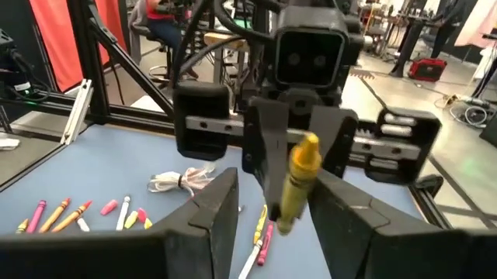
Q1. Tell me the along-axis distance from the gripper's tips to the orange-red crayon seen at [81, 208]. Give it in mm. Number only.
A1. 220

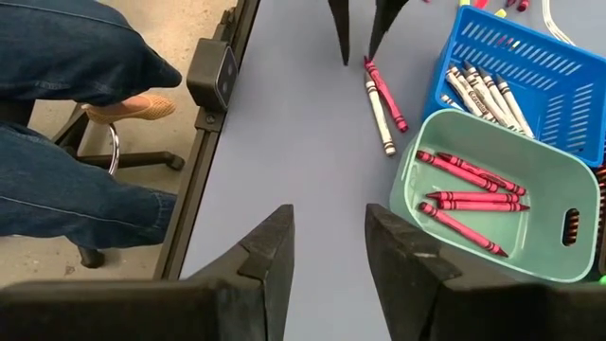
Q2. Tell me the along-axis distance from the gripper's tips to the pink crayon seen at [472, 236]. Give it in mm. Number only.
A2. 145

